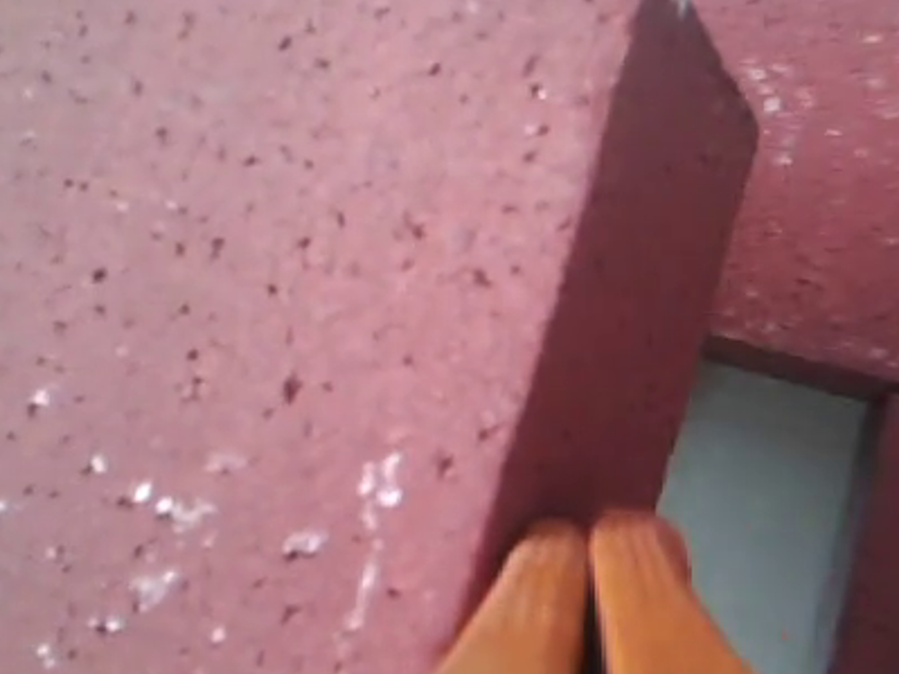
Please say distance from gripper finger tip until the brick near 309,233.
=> 5.1 centimetres.
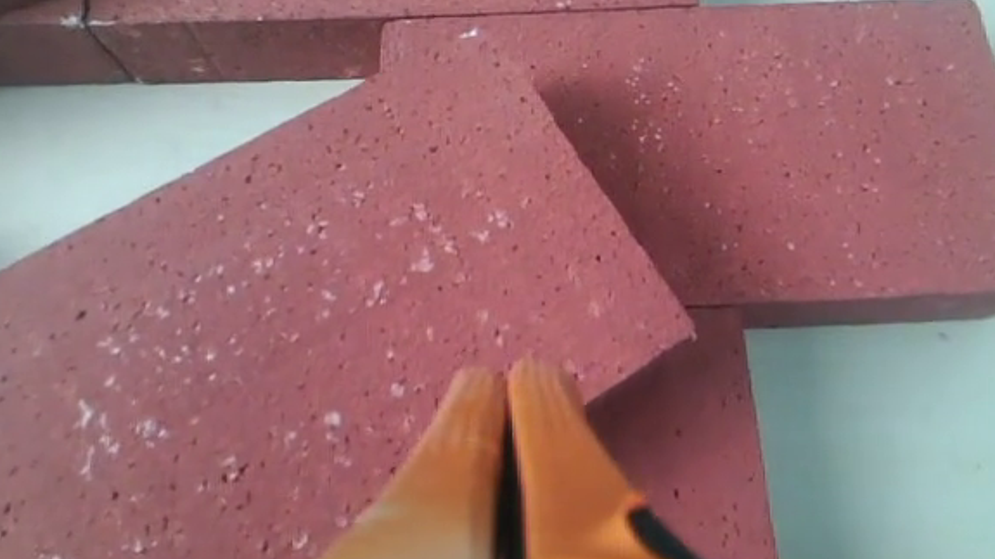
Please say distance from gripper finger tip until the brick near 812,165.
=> 22.7 centimetres.
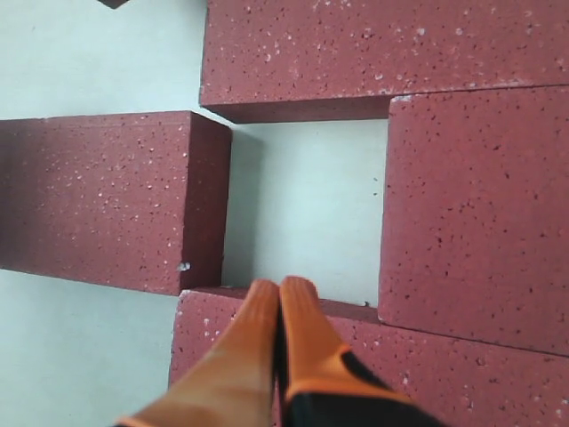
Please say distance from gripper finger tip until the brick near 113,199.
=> 22.5 centimetres.
